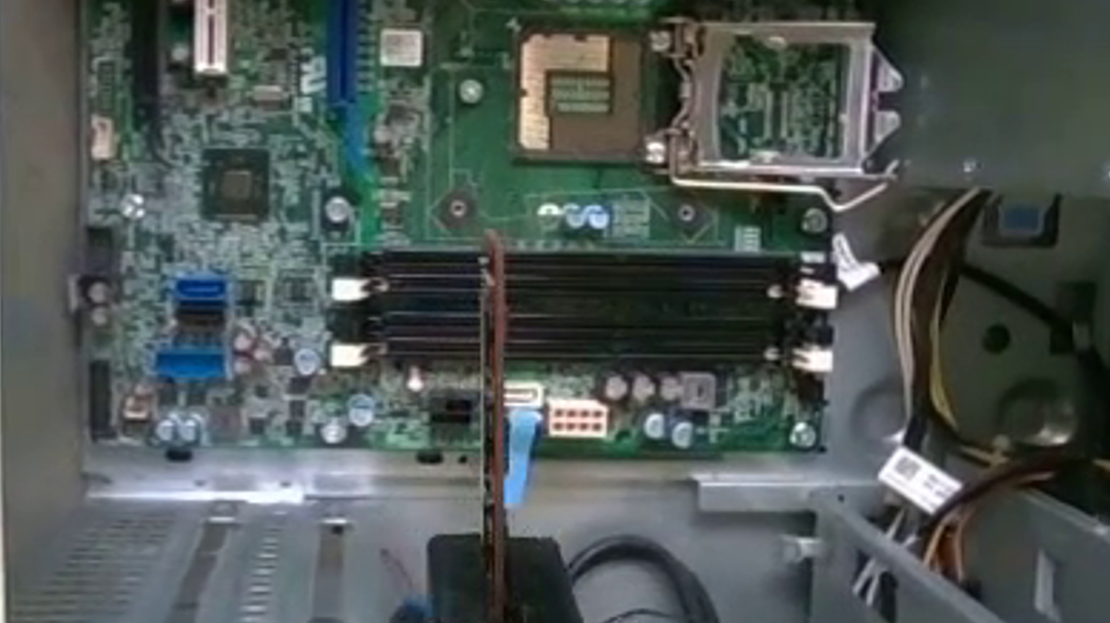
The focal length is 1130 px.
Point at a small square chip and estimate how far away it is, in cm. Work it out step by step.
Pixel: (236, 172)
Edge pixels: (234, 150), (234, 221)
Apparent size = 221 - 150 = 71 px
Physical size ≈ 2.3 cm
Depth = focal length · physical size / apparent size = 1130 · 2.3 / 71 = 36.6 cm
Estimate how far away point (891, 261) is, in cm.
37.8
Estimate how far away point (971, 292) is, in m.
0.387
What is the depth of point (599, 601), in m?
0.396
